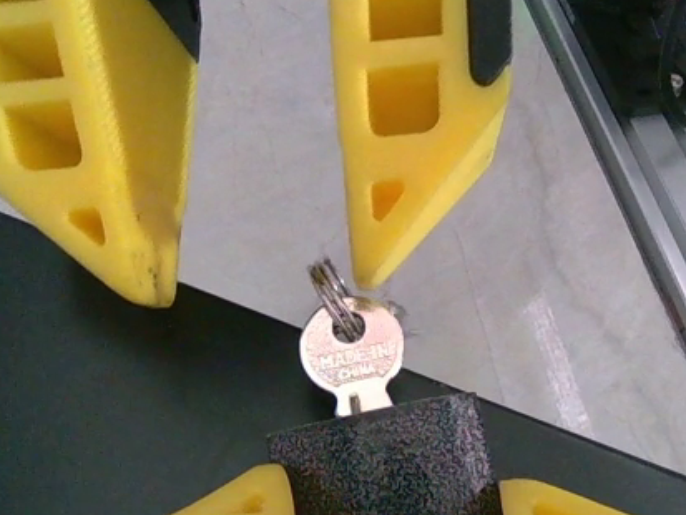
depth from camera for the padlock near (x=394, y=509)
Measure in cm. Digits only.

8

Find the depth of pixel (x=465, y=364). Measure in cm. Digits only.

30

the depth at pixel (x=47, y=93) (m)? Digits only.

0.10

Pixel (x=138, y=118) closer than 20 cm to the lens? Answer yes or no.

Yes

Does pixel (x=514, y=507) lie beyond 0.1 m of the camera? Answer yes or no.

No

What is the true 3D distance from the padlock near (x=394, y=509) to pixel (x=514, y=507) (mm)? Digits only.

15

